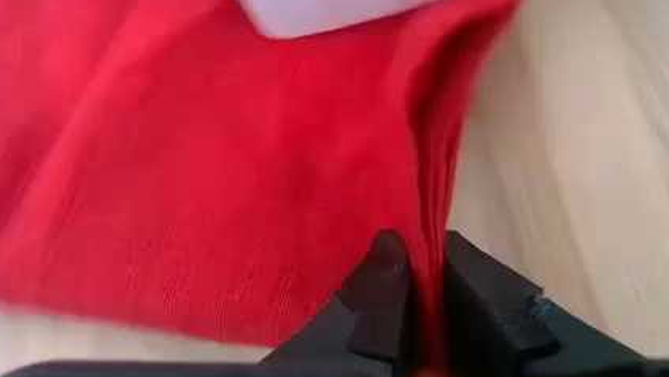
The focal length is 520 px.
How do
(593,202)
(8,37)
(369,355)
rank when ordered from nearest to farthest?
(369,355) → (593,202) → (8,37)

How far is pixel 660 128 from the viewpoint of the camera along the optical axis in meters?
0.124

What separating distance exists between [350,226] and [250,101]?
0.042 meters

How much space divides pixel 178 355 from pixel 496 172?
86 mm

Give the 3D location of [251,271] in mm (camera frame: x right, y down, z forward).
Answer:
(-19, 19, 122)

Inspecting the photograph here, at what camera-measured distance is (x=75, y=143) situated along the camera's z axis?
13.4 cm

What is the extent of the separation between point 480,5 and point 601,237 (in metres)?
0.064

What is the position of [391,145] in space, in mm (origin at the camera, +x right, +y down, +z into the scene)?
(14, -10, 121)

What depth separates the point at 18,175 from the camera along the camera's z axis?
134 mm

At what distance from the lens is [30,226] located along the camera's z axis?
12.9cm

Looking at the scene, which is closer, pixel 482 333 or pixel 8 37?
pixel 482 333

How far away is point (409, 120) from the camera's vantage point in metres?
0.119

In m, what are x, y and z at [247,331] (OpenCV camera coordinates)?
(-0.019, 0.032, 0.118)

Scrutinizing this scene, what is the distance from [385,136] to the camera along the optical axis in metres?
0.124

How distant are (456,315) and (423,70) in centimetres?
6.4

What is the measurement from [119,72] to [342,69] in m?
0.059

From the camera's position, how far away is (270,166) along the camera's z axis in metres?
0.128

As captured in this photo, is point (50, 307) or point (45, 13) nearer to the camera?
point (50, 307)

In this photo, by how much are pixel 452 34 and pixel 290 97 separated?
0.145 feet

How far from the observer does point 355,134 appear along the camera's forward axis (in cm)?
12.8

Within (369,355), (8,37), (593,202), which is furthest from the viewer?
(8,37)

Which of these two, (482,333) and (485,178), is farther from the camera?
(485,178)

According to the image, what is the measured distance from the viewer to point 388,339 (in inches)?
2.47
